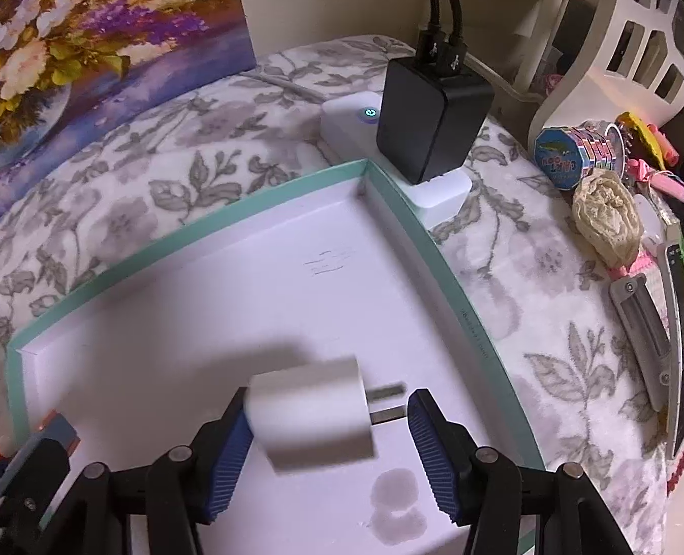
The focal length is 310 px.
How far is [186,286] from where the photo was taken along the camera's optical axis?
173mm

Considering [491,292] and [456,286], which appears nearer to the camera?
[456,286]

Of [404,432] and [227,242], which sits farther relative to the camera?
[227,242]

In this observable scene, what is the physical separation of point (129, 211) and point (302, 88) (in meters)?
0.19

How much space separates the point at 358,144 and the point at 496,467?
0.605 ft

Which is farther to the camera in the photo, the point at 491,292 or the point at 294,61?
the point at 294,61

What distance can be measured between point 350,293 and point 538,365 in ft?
0.41

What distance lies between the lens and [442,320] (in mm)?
162

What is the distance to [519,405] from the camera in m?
0.12

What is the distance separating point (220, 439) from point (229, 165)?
19.7 cm

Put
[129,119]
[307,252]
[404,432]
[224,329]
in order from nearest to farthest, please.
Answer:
1. [404,432]
2. [224,329]
3. [307,252]
4. [129,119]

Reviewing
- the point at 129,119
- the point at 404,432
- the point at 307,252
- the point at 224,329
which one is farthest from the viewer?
the point at 129,119

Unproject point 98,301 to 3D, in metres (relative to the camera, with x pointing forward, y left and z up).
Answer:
(0.157, 0.158, -0.011)

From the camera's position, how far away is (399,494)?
0.13 m

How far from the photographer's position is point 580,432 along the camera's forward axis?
0.451 feet

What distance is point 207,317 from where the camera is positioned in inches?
6.52

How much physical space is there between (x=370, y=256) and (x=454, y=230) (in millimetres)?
61

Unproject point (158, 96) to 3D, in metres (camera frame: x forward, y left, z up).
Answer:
(0.259, 0.196, 0.207)

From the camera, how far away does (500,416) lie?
134 mm

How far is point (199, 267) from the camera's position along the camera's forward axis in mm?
178

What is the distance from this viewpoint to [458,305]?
5.89 inches

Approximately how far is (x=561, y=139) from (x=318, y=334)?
24.5cm

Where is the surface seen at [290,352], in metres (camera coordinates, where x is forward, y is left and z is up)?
(0.158, 0.027, -0.039)
